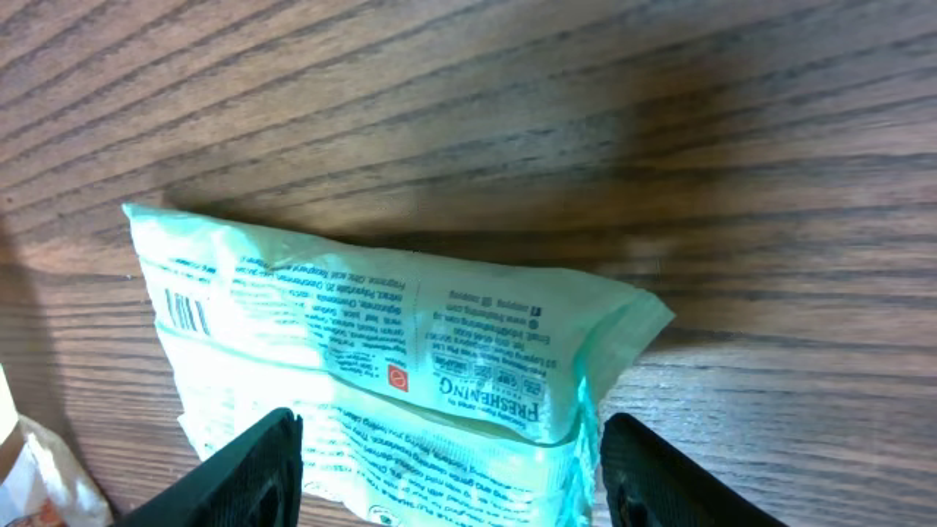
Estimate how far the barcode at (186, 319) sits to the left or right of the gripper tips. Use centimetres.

Close to 7 centimetres to the left.

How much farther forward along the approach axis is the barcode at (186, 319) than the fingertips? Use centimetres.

3 centimetres along the approach axis.

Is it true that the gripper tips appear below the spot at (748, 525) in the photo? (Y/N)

N.

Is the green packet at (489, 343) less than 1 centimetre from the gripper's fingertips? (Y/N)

N

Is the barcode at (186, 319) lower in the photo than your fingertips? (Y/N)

N.

